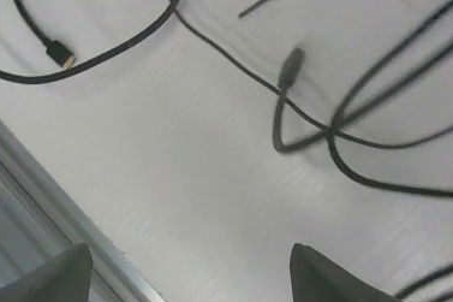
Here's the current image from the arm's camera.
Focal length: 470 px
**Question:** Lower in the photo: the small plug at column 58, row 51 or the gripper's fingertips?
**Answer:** the gripper's fingertips

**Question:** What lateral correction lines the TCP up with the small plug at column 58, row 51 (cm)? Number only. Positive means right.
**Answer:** -11.3

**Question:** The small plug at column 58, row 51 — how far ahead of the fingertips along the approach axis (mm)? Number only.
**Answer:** 258

